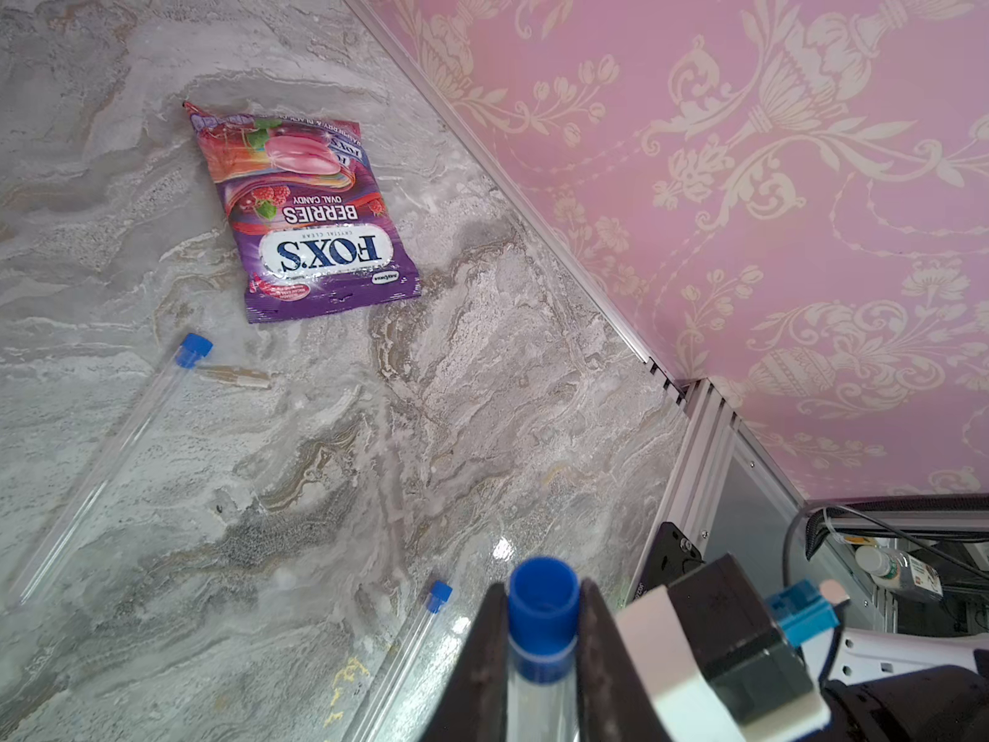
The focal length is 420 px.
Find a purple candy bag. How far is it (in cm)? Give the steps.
Location: (323, 256)
Edges: (229, 220), (373, 177)
Span in the image = sqrt((373 - 229)**2 + (220 - 177)**2) = 150 px
Real span ~ 11.5 cm
Depth = focal length * real span / span in the image = 420 * 11.5 / 150 = 32.2 cm
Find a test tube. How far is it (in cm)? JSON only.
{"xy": [113, 449], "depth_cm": 25.6}
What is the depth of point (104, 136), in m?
0.293
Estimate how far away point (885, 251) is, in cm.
40.4
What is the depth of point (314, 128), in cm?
34.4
